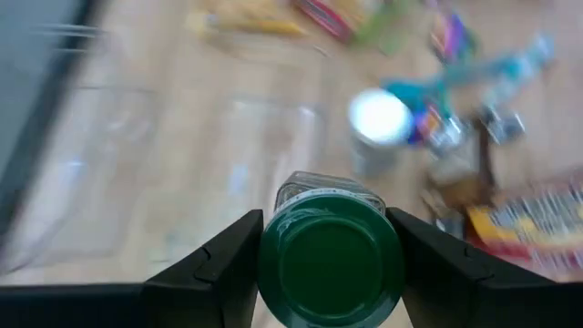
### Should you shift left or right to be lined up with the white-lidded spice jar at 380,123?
Right

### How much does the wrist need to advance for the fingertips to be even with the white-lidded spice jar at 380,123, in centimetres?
Approx. 14.2 centimetres

